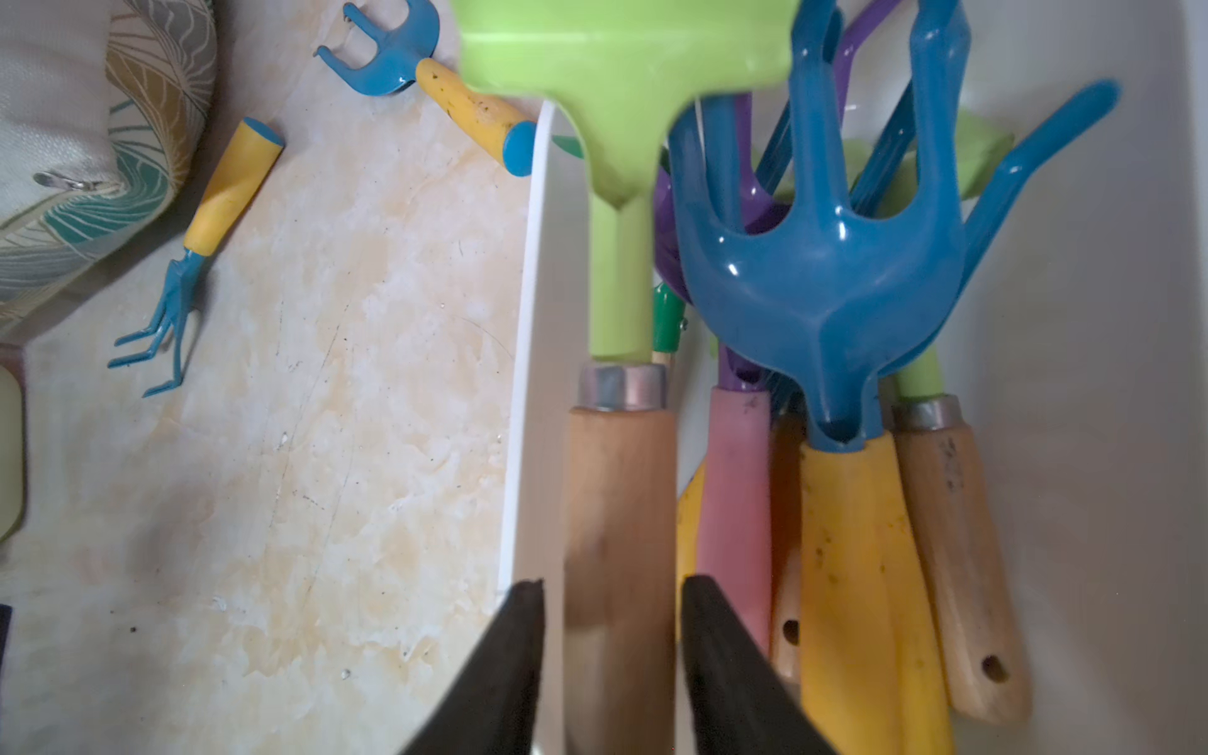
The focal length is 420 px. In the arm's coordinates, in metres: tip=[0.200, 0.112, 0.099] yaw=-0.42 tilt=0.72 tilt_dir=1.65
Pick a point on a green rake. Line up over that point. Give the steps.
Green rake: pixel (620, 99)
Going straight down, the gripper lands at: (609, 613)
Offset right in the image ≈ 0.012 m
Offset up in the image ≈ 0.099 m
Image right, in the arm's axes = (cos(yaw), sin(yaw)) = (cos(-0.42), sin(-0.42)) = (0.913, -0.408)
Image up, in the arm's axes = (-sin(yaw), cos(yaw)) = (0.408, 0.913)
Move = offset right × image right + offset up × image up = 0.012 × (0.913, -0.408) + 0.099 × (0.408, 0.913) = (0.051, 0.085) m
New position = tip + move = (0.200, 0.112) + (0.051, 0.085) = (0.251, 0.197) m
Length of the move = √(0.051² + 0.085²) = 0.099 m
Already lined up (within 0.02 m)? 0.099 ≥ 0.02, so no
